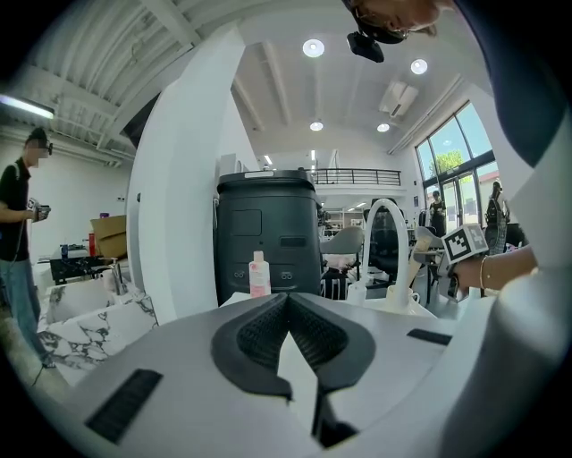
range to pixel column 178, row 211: 39.0 cm.
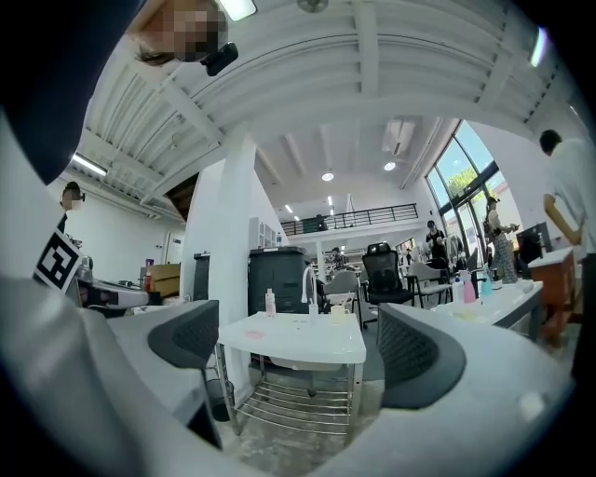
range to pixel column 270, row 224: 338.3 cm.
